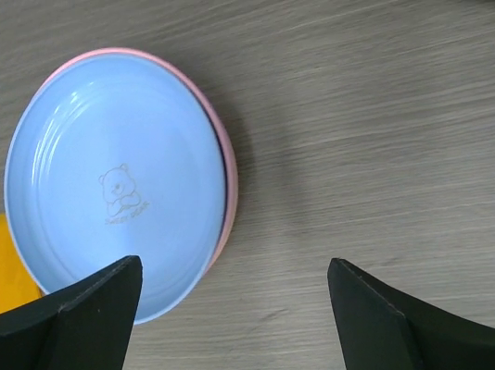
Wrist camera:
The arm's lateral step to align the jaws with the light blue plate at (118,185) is 10.0 cm left.
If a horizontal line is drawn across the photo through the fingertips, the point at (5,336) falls below it.
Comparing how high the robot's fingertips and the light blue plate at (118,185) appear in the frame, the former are lower.
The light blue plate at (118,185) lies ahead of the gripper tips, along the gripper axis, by 13.5 cm.
